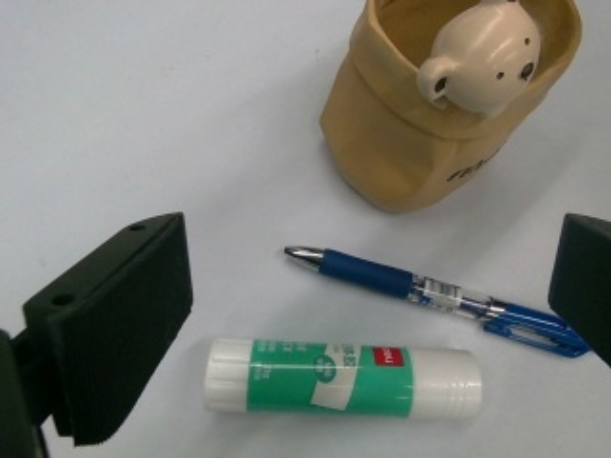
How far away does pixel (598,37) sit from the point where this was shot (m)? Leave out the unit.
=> 0.239
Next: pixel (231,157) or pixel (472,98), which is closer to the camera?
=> pixel (472,98)
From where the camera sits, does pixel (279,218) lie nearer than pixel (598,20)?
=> Yes.
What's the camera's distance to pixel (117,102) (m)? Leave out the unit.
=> 0.200
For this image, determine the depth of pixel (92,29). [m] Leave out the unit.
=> 0.213
